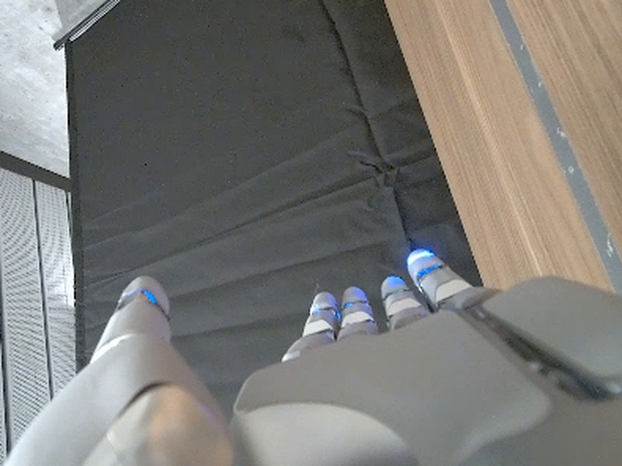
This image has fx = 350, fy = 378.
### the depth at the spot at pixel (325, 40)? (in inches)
Approximately 28.2 inches.

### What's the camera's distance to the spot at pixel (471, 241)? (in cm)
49.1 centimeters from the camera.

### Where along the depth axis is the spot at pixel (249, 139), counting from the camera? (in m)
I'd say 0.738 meters.

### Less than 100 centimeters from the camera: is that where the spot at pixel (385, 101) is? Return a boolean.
true

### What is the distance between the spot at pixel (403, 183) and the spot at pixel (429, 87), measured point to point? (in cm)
Somewhere around 16.6 centimeters.

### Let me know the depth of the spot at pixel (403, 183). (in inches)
Roughly 24.7 inches.

